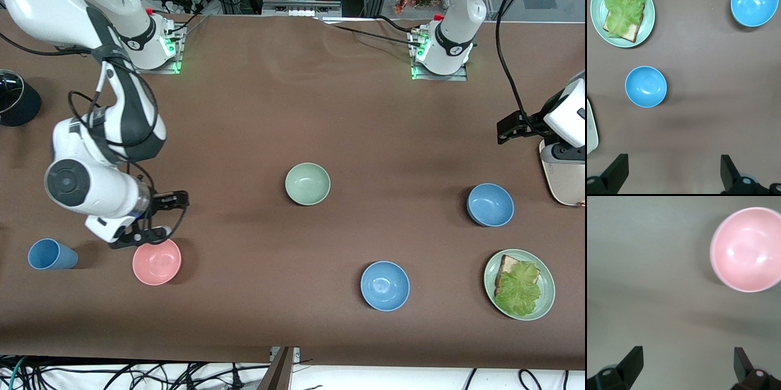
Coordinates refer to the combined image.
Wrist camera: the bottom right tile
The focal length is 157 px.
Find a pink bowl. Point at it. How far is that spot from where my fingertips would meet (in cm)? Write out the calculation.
Where the fingertips would meet: pixel (689, 350), depth ≈ 16.4 cm
Pink bowl: pixel (752, 248), depth ≈ 29.8 cm
Ahead = object depth − fingertip depth = 29.8 − 16.4 = 13.4 cm
Right of the fingertips ≈ 11.1 cm
Down from the fingertips ≈ -14.6 cm
Total distance = √(ahead² + right² + down²) = √(13.4² + 11.1² + (-14.6)²) = 22.7 cm
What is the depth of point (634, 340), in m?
0.389
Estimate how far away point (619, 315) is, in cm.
37.3
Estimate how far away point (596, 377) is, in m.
0.099
